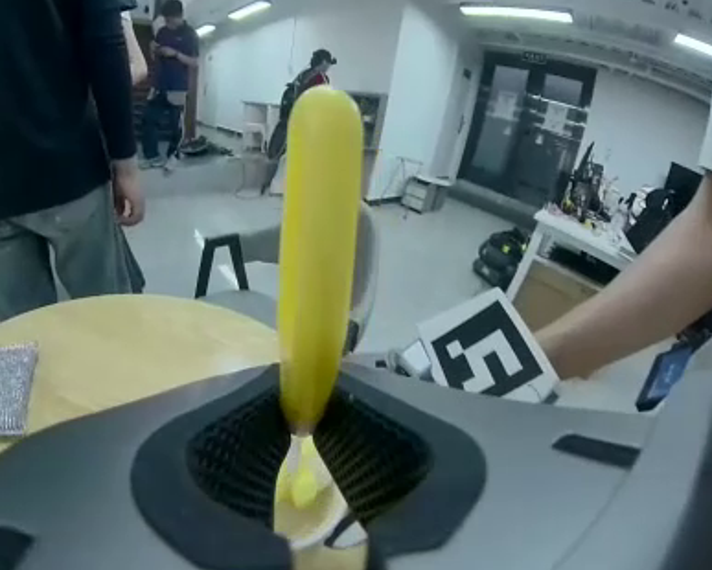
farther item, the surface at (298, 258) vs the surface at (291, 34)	The surface at (291, 34).
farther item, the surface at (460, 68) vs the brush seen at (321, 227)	The surface at (460, 68).
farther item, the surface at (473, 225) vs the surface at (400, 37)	The surface at (473, 225).
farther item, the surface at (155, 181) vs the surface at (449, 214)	The surface at (449, 214).
